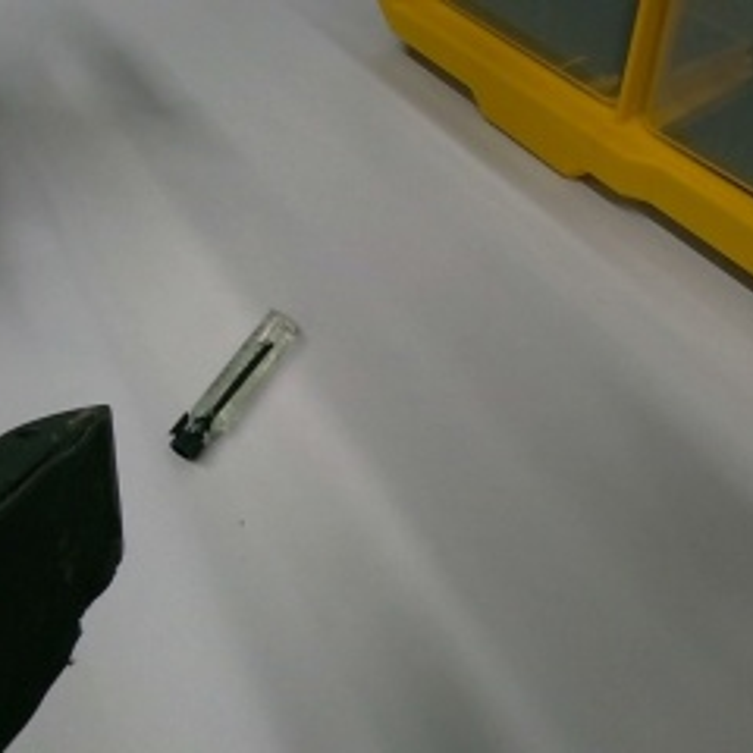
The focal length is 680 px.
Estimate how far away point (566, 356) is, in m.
0.202
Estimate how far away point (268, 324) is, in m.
0.209
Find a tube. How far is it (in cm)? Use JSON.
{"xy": [236, 384], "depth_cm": 19.9}
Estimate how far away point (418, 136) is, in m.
0.271
